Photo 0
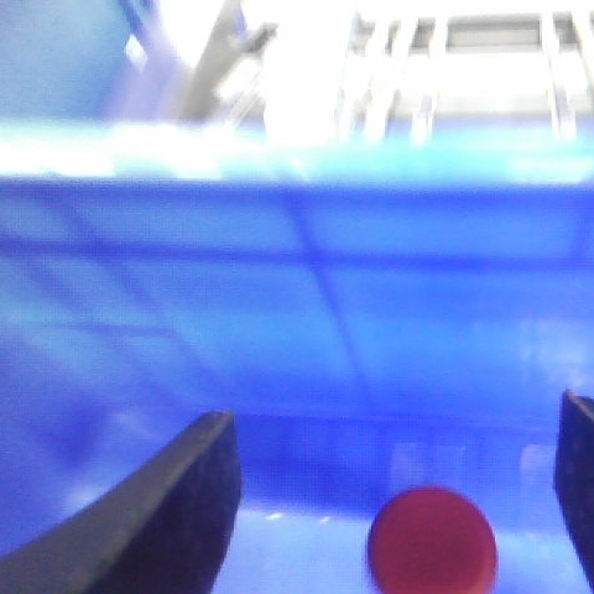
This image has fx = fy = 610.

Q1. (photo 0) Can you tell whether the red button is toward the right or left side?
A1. right

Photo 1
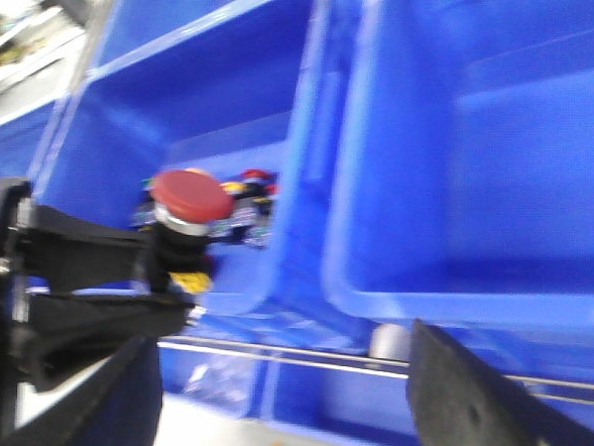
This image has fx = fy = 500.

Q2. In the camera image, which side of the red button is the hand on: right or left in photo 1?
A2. right

